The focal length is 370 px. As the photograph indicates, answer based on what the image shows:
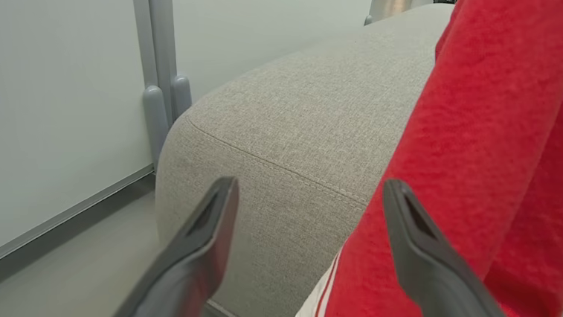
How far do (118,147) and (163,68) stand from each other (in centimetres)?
16.5

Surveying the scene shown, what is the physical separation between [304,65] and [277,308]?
305mm

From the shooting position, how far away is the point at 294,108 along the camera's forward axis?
389mm

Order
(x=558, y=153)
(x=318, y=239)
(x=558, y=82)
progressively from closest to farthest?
(x=558, y=82), (x=558, y=153), (x=318, y=239)

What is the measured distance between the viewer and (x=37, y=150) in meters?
0.538

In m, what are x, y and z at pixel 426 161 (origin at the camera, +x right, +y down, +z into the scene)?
(0.058, 0.001, 0.142)

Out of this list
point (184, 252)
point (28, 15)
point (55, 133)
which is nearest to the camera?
point (184, 252)

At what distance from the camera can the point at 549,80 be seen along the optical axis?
12.0 cm

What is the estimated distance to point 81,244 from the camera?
0.649 m

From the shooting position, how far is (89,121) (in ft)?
1.940

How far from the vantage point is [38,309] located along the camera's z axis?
540 mm

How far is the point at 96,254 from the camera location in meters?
0.632

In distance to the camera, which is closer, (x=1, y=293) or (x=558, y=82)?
(x=558, y=82)

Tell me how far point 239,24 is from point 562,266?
2.534ft

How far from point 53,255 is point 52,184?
135mm

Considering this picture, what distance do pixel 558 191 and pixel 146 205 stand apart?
720mm

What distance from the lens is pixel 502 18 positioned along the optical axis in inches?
4.88

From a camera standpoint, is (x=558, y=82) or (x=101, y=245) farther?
(x=101, y=245)

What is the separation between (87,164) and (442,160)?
0.614 metres

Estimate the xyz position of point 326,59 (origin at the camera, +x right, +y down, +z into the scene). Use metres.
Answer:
(0.064, -0.136, 0.502)

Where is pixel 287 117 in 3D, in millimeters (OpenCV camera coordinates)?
(8, -42, 378)

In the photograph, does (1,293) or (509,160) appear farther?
(1,293)

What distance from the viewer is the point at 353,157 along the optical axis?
1.090ft
